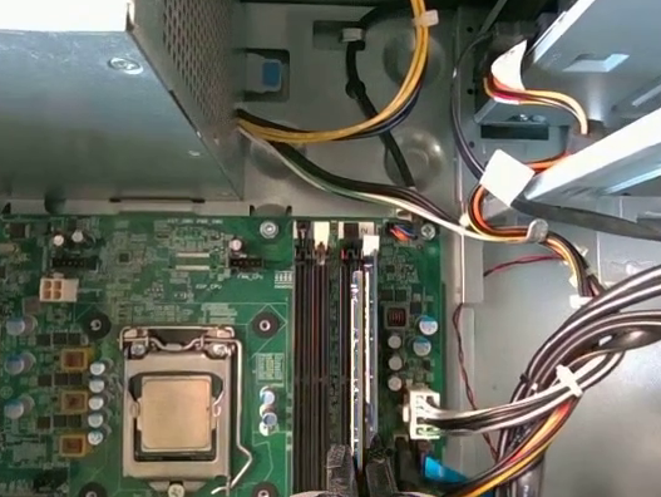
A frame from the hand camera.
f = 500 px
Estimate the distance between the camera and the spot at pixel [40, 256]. About 22.1 centimeters.
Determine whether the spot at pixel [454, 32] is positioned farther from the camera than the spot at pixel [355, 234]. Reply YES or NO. YES.
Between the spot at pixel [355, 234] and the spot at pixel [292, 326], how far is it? About 5.1 centimeters.
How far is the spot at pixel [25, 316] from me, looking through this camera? About 21.6 centimeters.
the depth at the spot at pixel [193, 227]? About 22.7 centimeters.
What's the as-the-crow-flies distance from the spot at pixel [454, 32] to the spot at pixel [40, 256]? About 22.3 centimeters.
